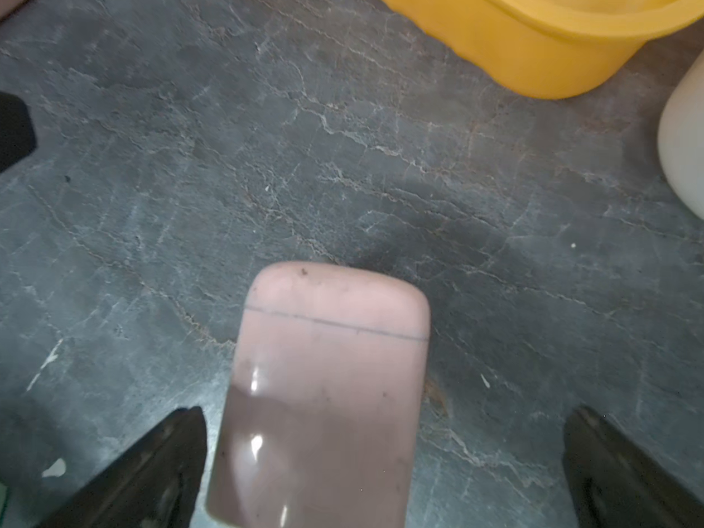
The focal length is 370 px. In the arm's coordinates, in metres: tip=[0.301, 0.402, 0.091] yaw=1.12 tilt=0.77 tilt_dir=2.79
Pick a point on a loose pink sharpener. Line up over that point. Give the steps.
Loose pink sharpener: at (322, 402)
Where the gripper would land: (385, 426)
Gap right in the picture ≈ -0.016 m
Gap up in the picture ≈ 0.006 m
Picture right, in the arm's axes = (cos(yaw), sin(yaw)) = (cos(1.12), sin(1.12)) = (0.436, 0.900)
Picture up, in the arm's axes = (-sin(yaw), cos(yaw)) = (-0.900, 0.436)
Move = gap right × picture right + gap up × picture up = -0.016 × (0.436, 0.900) + 0.006 × (-0.900, 0.436) = (-0.012, -0.012) m
Target = tip + move = (0.301, 0.402) + (-0.012, -0.012) = (0.289, 0.390) m
Distance to move = √((-0.012)² + (-0.012)²) = 0.017 m
Lined up to begin with (within 0.02 m)? 0.017 < 0.02, so yes
